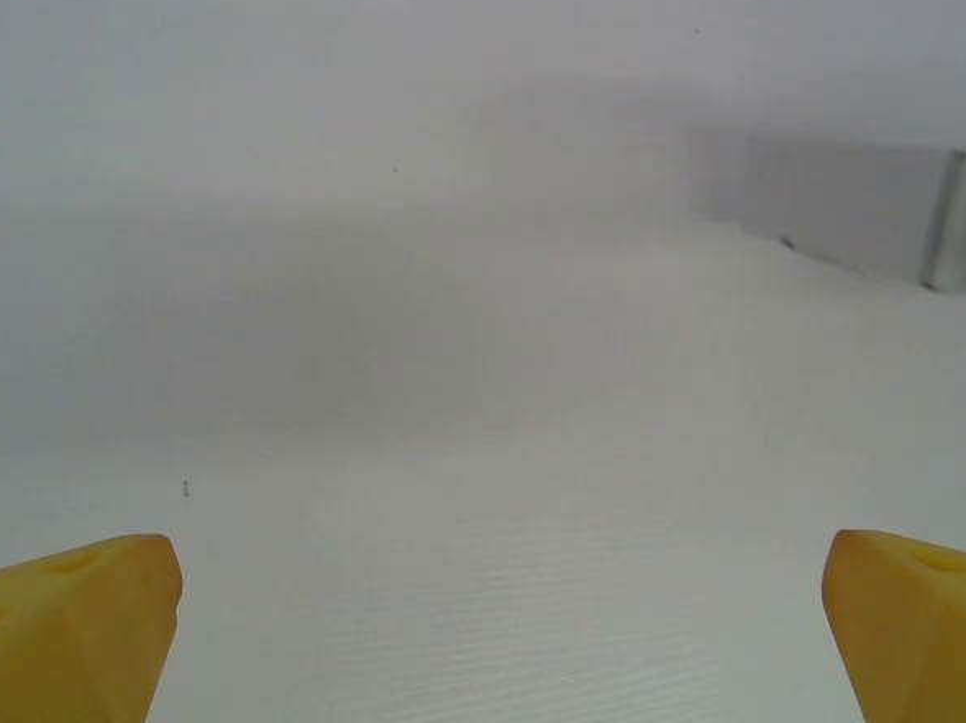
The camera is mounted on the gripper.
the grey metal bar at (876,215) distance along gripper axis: 29 cm
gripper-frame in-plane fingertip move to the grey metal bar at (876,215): Right 22 cm; down 3 cm
